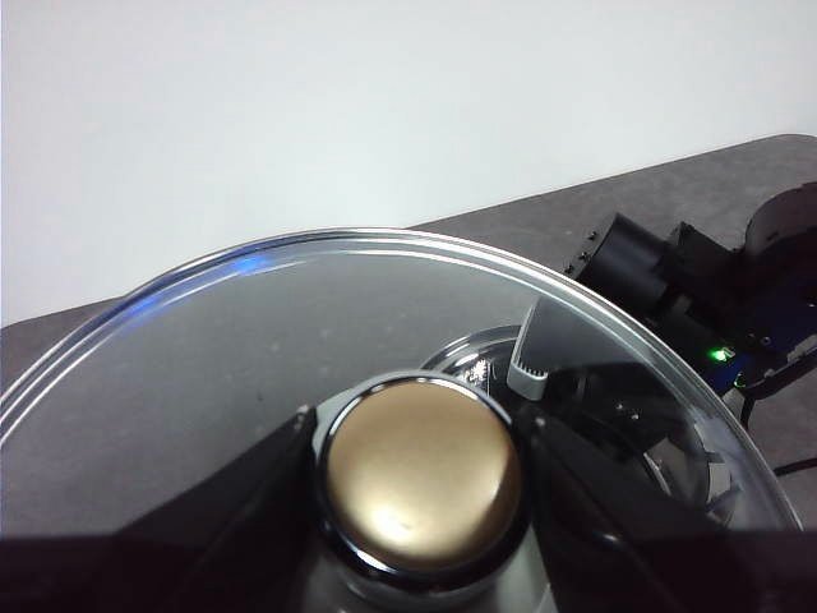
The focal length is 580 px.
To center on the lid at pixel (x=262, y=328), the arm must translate left.
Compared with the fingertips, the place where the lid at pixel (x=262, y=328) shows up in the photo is higher.
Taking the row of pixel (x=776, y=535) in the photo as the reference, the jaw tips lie above it.
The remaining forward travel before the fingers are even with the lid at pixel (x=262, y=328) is 0.077 meters.
